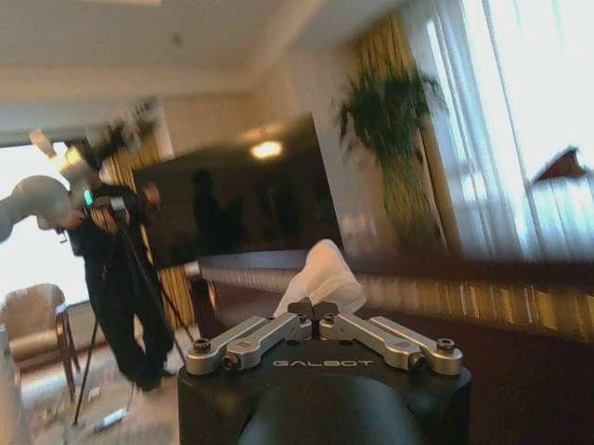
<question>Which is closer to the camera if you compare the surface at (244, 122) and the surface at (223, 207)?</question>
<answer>the surface at (223, 207)</answer>
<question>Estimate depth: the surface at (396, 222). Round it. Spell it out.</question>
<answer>eight feet</answer>
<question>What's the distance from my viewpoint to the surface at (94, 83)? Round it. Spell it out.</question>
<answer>ten feet</answer>
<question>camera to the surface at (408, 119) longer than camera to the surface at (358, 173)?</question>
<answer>no</answer>
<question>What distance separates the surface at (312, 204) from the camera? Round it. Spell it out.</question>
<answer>nine feet</answer>
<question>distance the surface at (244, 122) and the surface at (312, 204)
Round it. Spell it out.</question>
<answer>four feet</answer>
